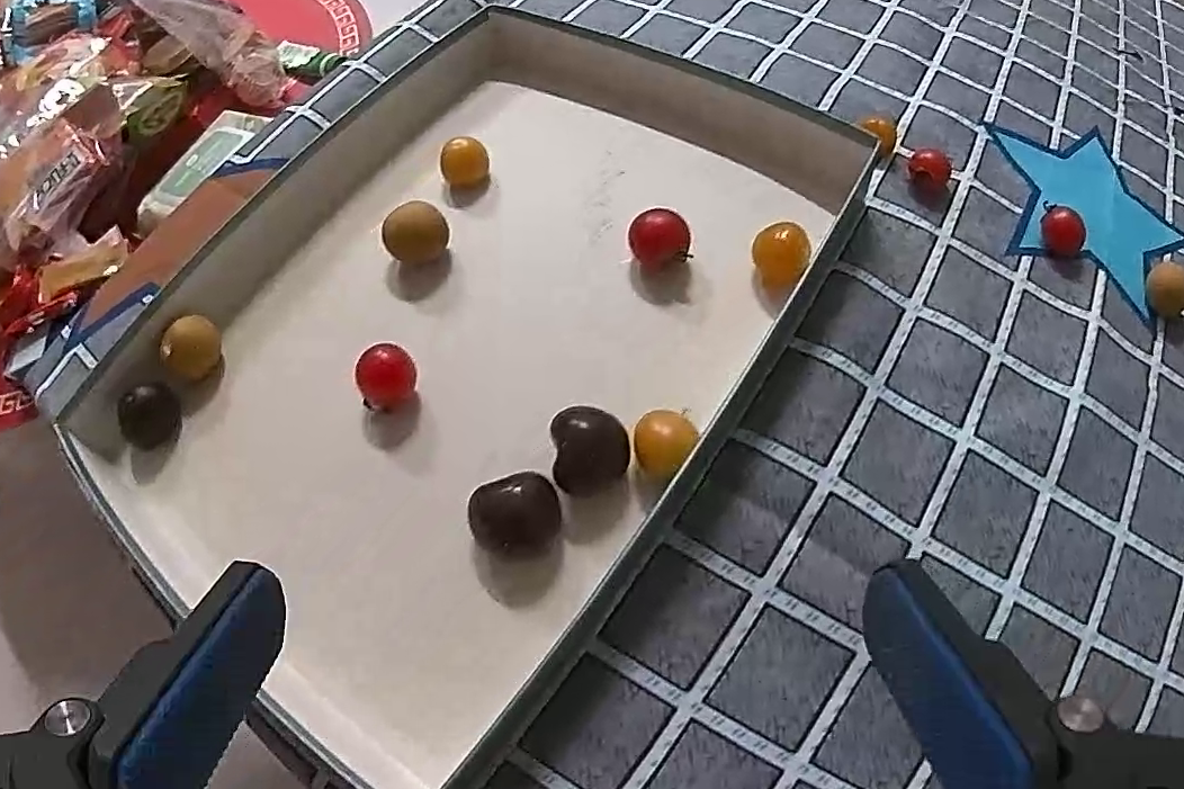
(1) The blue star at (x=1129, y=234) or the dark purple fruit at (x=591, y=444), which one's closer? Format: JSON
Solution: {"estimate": "dark purple fruit"}
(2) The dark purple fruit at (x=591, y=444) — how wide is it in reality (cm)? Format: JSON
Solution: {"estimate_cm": 2.2}
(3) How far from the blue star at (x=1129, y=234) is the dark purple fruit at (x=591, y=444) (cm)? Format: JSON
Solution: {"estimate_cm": 28.5}
